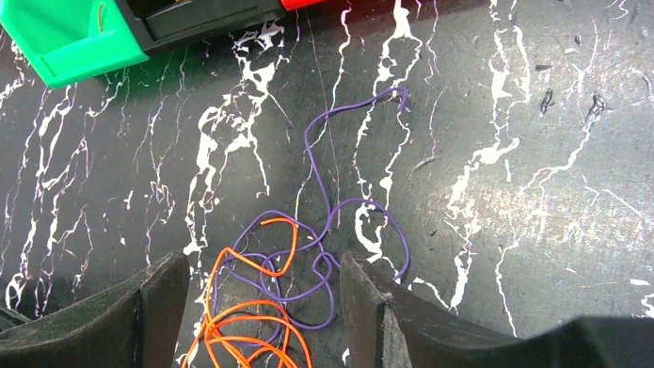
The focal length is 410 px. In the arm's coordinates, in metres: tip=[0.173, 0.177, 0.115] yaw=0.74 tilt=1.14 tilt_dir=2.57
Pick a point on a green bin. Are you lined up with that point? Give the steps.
Green bin: at (61, 20)
Going straight down, the gripper lands at: (356, 273)
Gap right in the image: about -0.257 m
Gap up in the image: about 0.239 m
Image right, in the arm's axes = (cos(yaw), sin(yaw)) = (cos(0.74), sin(0.74)) = (0.738, 0.674)
Image up, in the arm's axes = (-sin(yaw), cos(yaw)) = (-0.674, 0.738)
Move = gap right * image right + gap up * image up = -0.257 * (0.738, 0.674) + 0.239 * (-0.674, 0.738) = (-0.351, 0.003) m
Target = tip + move = (0.173, 0.177) + (-0.351, 0.003) = (-0.178, 0.180) m
Length of the move = sqrt((-0.351)^2 + 0.003^2) = 0.351 m
Lined up (within 0.02 m)? 0.351 >= 0.02, so no
